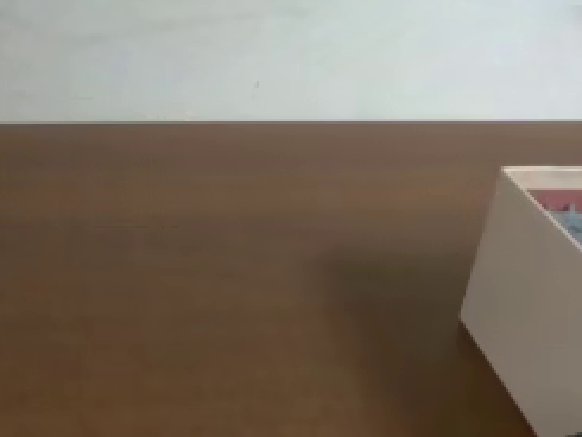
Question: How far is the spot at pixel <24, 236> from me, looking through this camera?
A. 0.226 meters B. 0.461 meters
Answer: B.

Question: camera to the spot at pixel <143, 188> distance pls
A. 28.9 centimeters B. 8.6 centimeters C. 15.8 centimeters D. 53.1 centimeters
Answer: D.

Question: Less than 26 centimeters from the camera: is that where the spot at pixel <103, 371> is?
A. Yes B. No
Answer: B.

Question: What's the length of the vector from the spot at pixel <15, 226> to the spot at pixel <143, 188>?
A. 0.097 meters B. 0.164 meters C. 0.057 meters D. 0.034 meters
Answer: A.

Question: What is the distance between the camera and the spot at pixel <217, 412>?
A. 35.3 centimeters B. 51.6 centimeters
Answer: A.

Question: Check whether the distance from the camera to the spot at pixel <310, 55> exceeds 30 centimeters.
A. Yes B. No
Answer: A.

